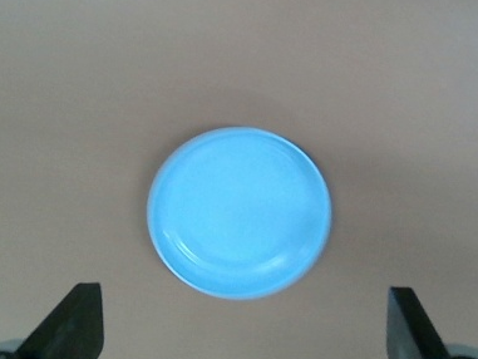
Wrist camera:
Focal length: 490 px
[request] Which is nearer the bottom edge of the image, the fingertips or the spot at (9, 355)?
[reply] the spot at (9, 355)
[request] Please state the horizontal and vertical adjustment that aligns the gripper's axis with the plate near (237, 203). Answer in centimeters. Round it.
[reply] 4 left, 8 down
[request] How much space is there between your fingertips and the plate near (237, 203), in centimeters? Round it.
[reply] 39
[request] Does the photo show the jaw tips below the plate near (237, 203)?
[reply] yes
